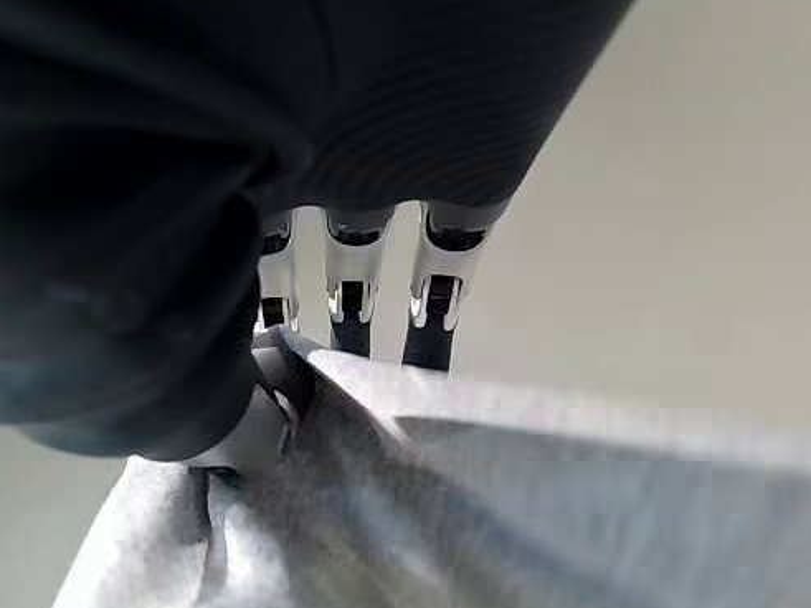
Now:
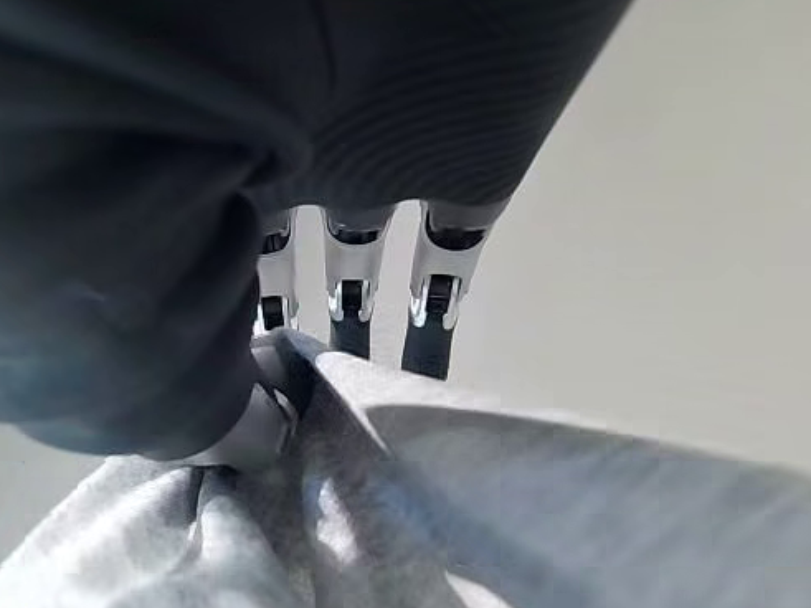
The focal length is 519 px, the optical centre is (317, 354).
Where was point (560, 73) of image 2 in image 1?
on the gripper
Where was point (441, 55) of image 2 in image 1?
on the gripper
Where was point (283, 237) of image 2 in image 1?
on the gripper
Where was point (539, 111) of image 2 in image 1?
on the gripper
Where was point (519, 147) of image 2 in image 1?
on the gripper
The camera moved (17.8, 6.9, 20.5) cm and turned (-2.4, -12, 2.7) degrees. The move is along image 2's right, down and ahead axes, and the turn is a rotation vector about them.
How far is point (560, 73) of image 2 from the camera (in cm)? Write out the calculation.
Same point in image 1: it moves with the camera, so can't triangulate
Depth by eye ≈ 6.8 cm
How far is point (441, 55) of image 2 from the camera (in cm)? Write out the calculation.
Same point in image 1: it moves with the camera, so can't triangulate
Depth by eye ≈ 6.3 cm
